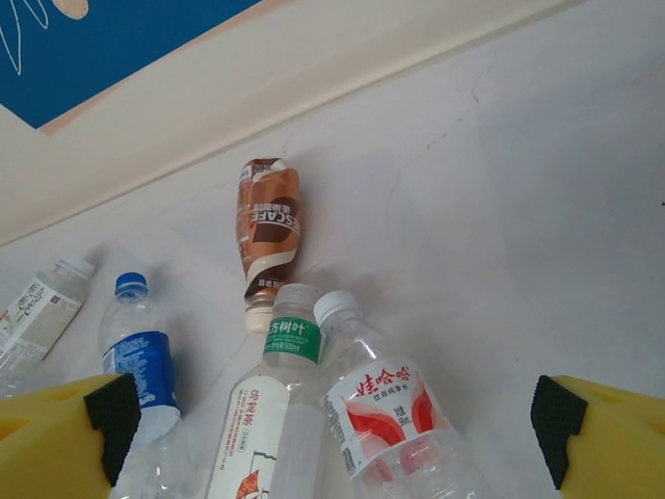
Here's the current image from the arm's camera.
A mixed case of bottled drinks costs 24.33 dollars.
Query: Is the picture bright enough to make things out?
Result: Yes, clearly bright enough.
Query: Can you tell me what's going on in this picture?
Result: Several plastic drink bottles lie on a pale surface, with yellow and black gripper fingers at the lower left and right edges.
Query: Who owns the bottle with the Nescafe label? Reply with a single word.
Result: Unknown
Query: Which is closer: the blue-capped bottle at pixel (138, 364), the surface at (334, 135)?
Result: the blue-capped bottle at pixel (138, 364)
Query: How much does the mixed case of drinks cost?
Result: The mixed case costs 24.33 dollars.
